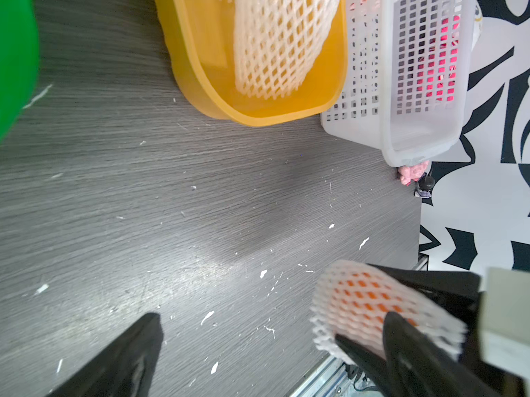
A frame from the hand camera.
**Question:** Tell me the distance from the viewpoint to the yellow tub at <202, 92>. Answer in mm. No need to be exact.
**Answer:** Approx. 146 millimeters

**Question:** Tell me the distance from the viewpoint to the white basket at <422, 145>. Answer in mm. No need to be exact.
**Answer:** Approx. 282 millimeters

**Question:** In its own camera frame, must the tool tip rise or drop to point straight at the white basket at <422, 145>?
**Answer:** Up

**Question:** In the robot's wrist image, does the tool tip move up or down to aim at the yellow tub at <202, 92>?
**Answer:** Up

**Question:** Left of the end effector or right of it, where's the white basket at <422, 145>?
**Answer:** Right

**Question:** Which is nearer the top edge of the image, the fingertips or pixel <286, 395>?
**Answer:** The fingertips

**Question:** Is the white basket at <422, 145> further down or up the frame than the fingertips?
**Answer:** Up

